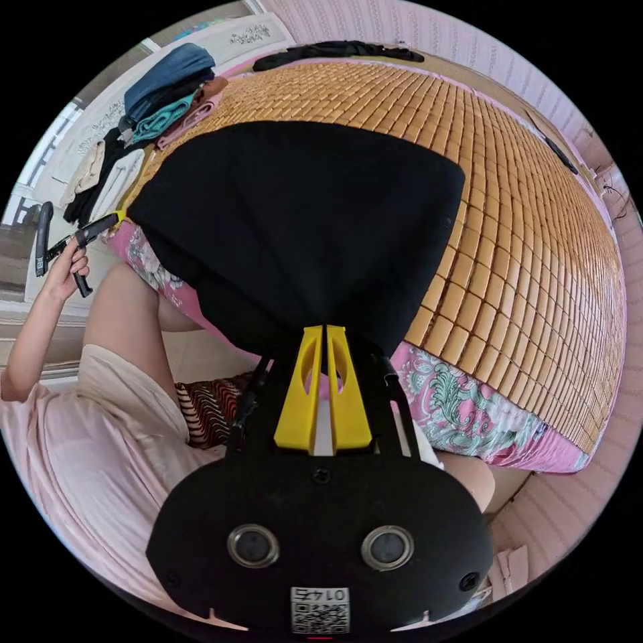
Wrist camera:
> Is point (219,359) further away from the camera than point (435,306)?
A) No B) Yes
B
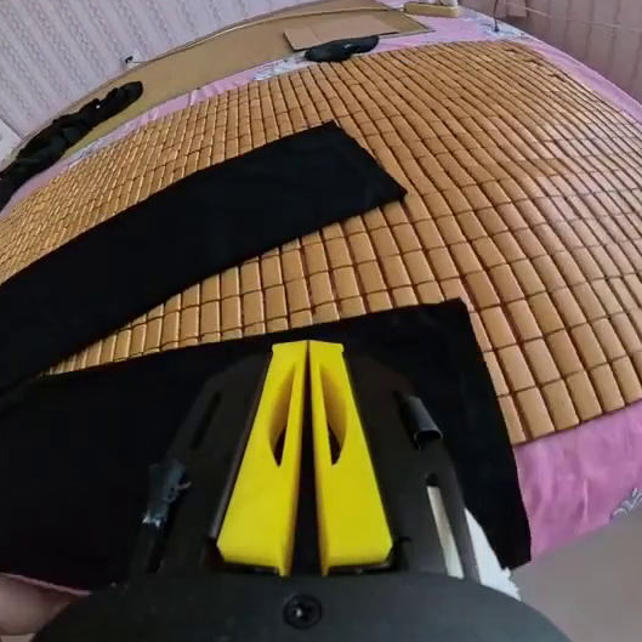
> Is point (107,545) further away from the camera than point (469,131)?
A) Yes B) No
B
